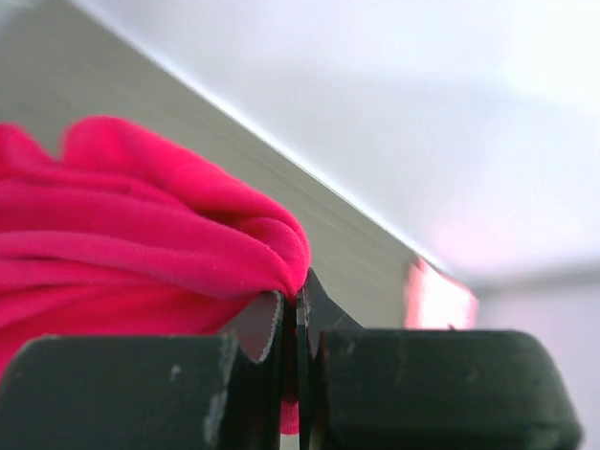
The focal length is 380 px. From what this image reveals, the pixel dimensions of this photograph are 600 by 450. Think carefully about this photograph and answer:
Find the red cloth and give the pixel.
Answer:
(138,235)

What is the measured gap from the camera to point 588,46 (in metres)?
0.472

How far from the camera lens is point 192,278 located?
0.445ft

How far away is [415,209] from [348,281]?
229mm

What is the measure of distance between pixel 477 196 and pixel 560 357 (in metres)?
0.401

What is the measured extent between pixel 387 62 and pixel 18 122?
51.3 cm

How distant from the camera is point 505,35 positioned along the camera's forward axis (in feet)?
1.582

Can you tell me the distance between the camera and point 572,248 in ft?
2.761

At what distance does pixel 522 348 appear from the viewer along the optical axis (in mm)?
34

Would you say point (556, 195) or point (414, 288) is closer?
point (556, 195)

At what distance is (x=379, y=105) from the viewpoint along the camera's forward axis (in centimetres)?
62.0

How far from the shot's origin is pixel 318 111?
65.7 centimetres

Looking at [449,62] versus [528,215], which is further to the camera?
[528,215]

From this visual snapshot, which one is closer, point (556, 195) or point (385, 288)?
point (556, 195)

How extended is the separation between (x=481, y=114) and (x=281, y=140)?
356mm

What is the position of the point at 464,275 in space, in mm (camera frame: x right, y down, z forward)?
(465, 142, 1054)

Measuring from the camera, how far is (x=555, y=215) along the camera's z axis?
759 mm

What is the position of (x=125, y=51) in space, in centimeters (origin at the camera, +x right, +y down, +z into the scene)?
(-28.9, -28.8, 61.9)
